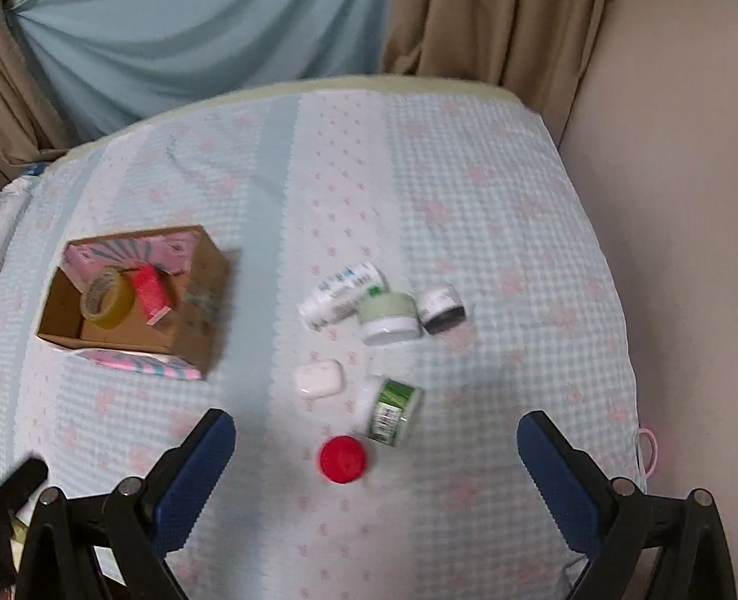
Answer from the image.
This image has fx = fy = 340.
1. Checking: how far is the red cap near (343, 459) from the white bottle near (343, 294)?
approximately 18.4 cm
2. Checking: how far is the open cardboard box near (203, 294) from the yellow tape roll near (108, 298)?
approximately 23.2 cm
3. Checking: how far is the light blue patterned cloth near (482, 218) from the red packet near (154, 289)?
approximately 48.2 cm
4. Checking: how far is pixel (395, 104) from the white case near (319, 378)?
approximately 55.0 cm
